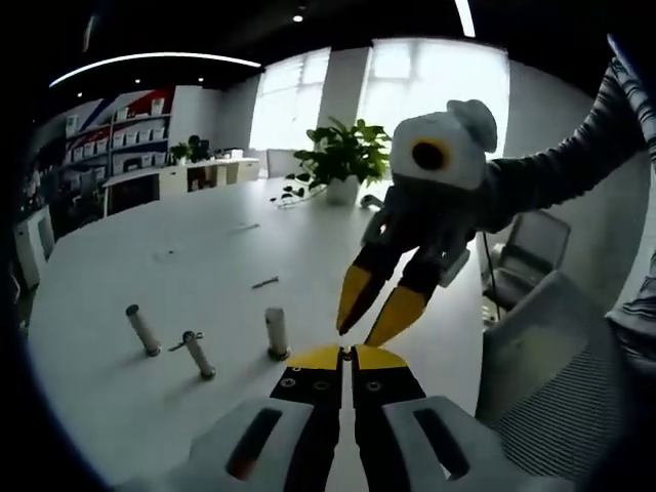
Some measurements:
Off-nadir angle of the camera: 65 degrees
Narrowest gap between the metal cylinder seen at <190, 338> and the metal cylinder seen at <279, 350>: 7 centimeters
